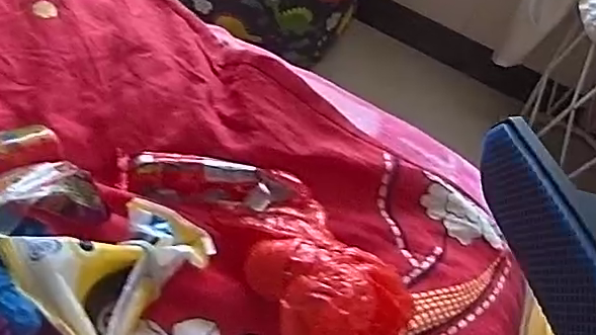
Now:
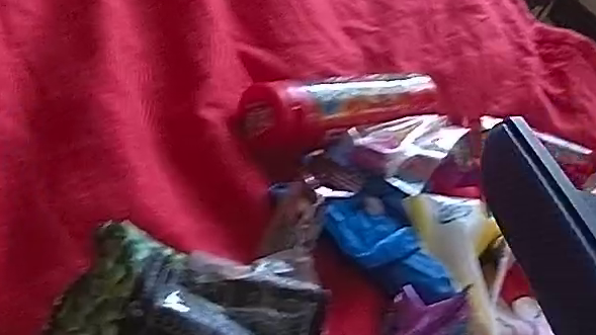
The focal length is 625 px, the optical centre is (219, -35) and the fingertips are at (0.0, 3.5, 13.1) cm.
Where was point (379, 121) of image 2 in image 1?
out of view
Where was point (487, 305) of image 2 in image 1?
[92, 331]
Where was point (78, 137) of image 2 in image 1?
out of view
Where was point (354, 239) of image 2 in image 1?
out of view
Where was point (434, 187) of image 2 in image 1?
[30, 229]
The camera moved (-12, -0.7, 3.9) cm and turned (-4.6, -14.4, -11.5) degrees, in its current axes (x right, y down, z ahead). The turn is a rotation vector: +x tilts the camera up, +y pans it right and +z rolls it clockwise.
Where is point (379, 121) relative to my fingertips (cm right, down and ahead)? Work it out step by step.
Match in image 1: out of view, so can't triangulate
Depth by eye ≈ 25.4 cm
Right of the camera ≈ 6.8 cm
Down from the camera ≈ 6.7 cm
Offset = (right, down, depth) - fingertips = (6.8, 6.7, 25.4) - (0.0, 3.5, 13.1) = (6.8, 3.2, 12.3) cm
Between the fingers? no
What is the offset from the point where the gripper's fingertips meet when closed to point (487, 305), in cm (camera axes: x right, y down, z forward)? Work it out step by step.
Match in image 1: (92, 331)
Lens distortion: too large to triangulate
Depth by eye ≈ 19.1 cm
Right of the camera ≈ 9.9 cm
Down from the camera ≈ 12.6 cm
Offset = (right, down, depth) - fingertips = (9.9, 12.6, 19.1) - (0.0, 3.5, 13.1) = (9.9, 9.1, 6.0) cm
Between the fingers? no
